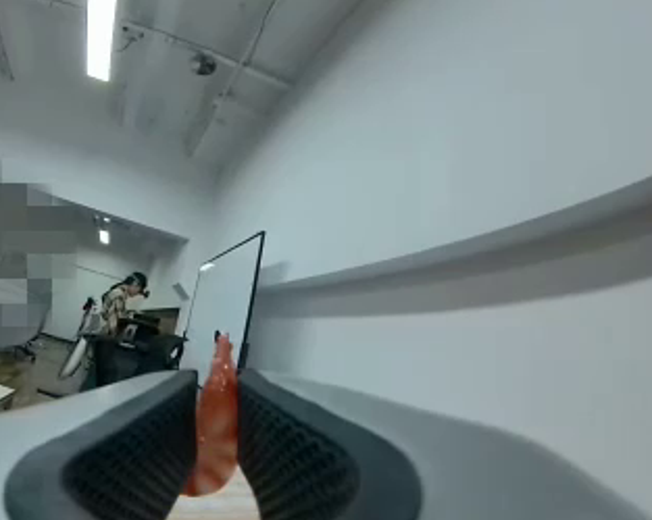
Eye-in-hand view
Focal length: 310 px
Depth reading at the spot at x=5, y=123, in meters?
Approximately 2.1 m

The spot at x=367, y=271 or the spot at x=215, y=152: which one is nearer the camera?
The spot at x=367, y=271

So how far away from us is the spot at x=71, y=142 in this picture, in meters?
Approximately 2.5 m

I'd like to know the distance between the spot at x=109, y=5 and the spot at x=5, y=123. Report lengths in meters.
Approximately 2.4 m

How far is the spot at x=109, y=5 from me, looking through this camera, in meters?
Approximately 1.2 m

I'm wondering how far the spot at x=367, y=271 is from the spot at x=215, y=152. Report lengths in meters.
Approximately 2.7 m

